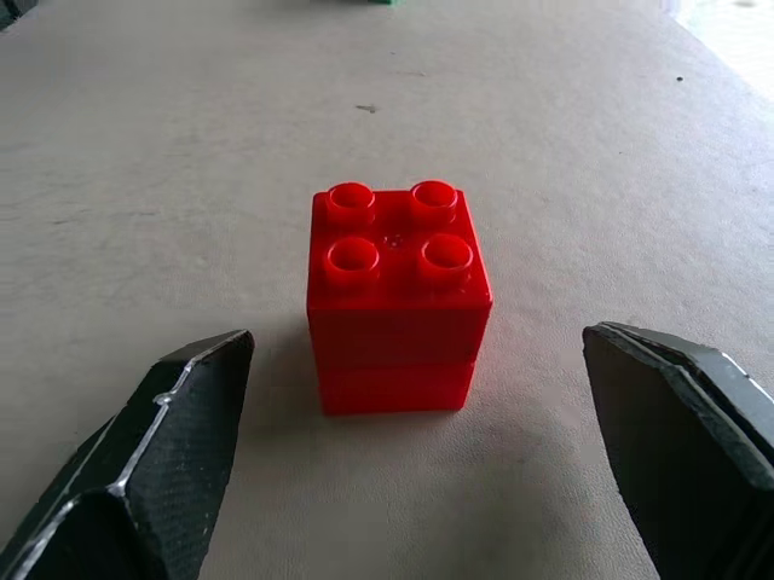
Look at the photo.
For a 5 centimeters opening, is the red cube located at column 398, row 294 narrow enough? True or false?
True.
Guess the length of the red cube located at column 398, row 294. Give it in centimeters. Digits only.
4.8
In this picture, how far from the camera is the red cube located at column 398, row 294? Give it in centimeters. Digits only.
8.4
